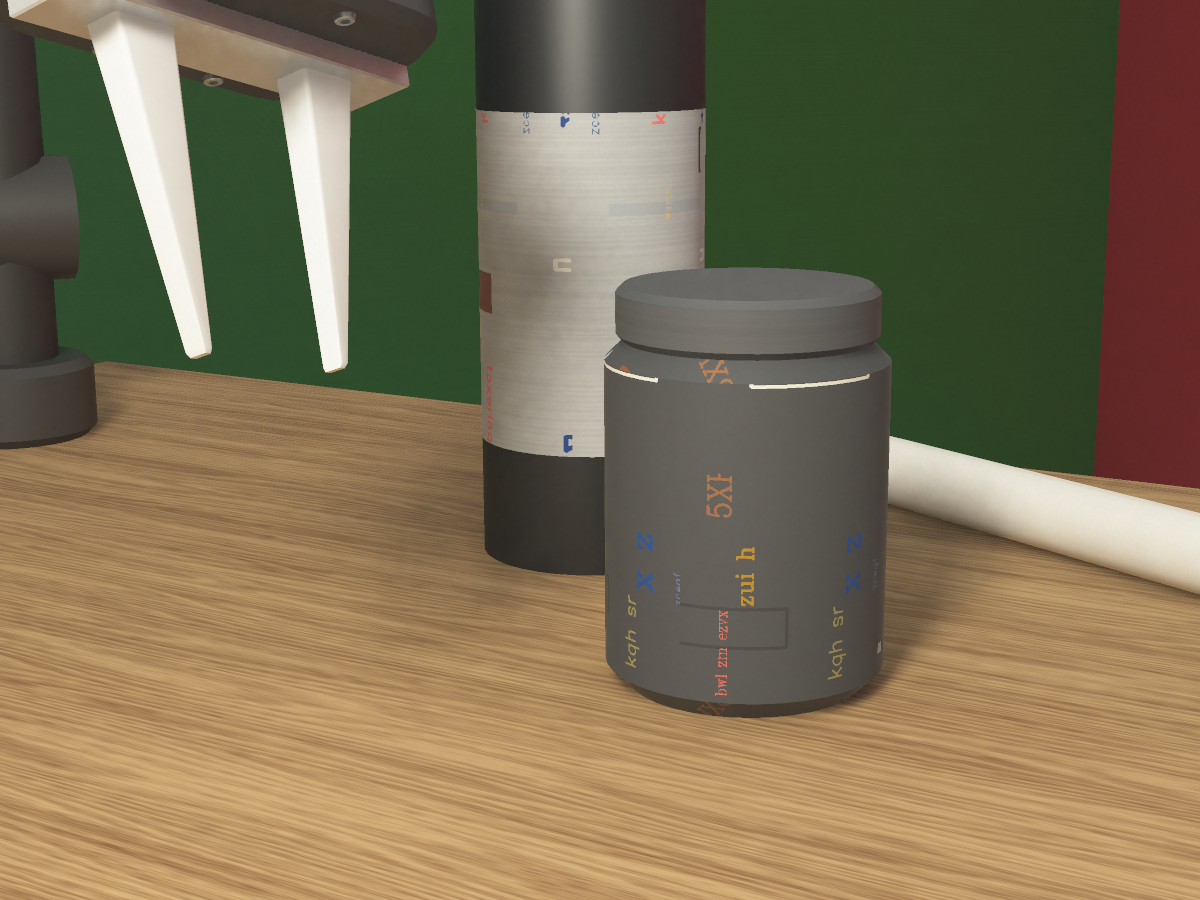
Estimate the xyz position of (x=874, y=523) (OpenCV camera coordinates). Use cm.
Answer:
(7.2, 1.9, 48.3)

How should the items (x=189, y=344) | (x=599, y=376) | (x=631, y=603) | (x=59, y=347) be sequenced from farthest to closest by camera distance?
(x=59, y=347)
(x=599, y=376)
(x=631, y=603)
(x=189, y=344)

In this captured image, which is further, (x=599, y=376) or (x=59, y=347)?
(x=59, y=347)

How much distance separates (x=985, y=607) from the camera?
57.4 centimetres

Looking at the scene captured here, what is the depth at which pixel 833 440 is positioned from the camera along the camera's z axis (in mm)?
465

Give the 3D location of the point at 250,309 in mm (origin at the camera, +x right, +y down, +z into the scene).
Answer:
(-543, -218, 2875)

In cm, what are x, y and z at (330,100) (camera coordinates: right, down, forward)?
(-6.4, -8.3, 43.9)

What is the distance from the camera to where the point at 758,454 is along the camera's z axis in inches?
18.14

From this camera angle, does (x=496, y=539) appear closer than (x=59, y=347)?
Yes

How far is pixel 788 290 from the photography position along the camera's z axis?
1.560 feet

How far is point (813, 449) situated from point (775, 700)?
0.066 metres

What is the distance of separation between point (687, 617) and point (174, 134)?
0.177 meters

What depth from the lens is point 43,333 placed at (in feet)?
2.661

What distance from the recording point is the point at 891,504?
2.272 feet

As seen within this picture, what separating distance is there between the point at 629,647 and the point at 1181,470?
3.375 metres

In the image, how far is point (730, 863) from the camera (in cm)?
39.8

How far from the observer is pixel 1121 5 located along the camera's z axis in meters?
3.660

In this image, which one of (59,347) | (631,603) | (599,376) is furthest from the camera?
(59,347)

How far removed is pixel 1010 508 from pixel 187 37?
0.341 m

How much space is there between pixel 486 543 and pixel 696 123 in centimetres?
15.9

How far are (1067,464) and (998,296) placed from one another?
1.381 ft

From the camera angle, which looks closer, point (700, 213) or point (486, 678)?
point (486, 678)

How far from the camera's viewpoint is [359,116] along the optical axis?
2.906 meters
